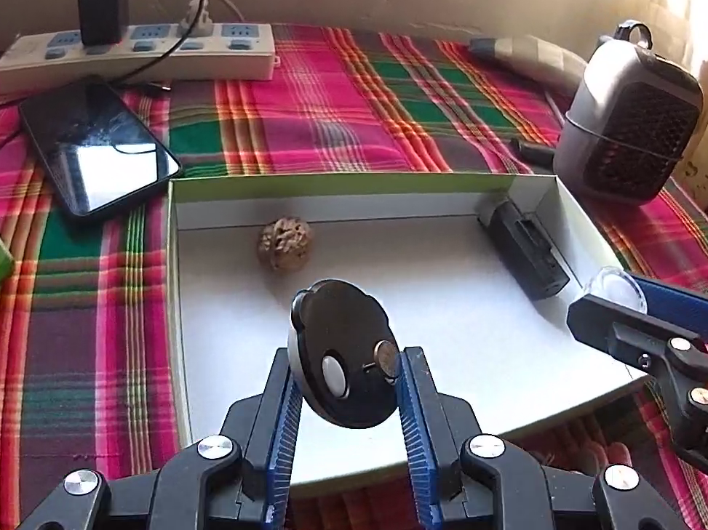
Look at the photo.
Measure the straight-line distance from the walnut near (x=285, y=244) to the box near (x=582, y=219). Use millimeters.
185mm
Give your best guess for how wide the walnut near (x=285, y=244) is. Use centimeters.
2.5cm
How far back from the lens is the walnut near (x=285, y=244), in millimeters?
206mm
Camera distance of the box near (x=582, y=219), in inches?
10.1in
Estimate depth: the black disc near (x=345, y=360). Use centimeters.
11.0cm
